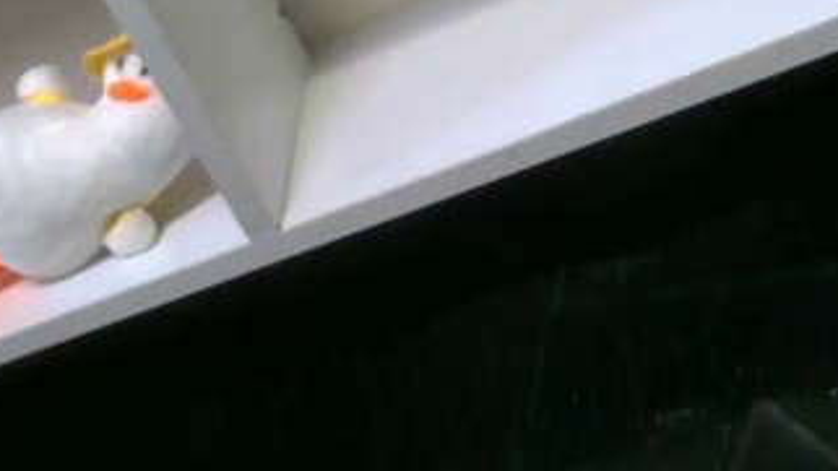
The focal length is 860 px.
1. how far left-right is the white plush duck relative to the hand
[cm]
12.2 centimeters to the left
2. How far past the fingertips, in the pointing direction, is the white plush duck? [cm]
22.3 centimeters
